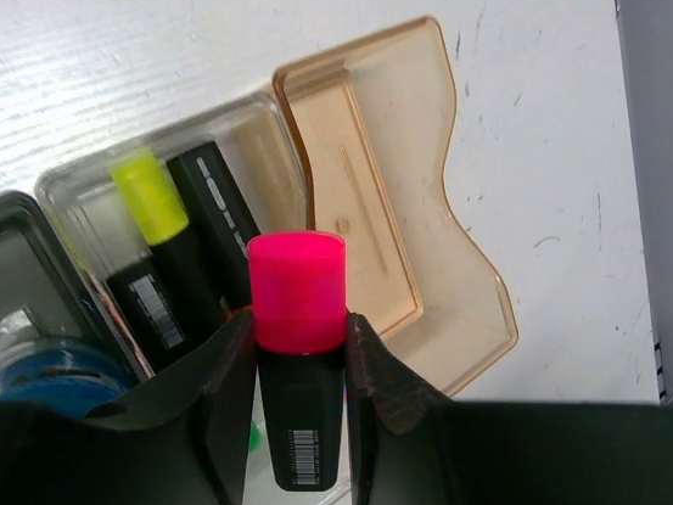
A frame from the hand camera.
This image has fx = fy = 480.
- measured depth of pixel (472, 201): 12.1 inches
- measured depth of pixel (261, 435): 9.6 inches
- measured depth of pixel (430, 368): 11.9 inches
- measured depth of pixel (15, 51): 6.9 inches
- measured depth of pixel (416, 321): 11.5 inches
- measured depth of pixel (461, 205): 11.9 inches
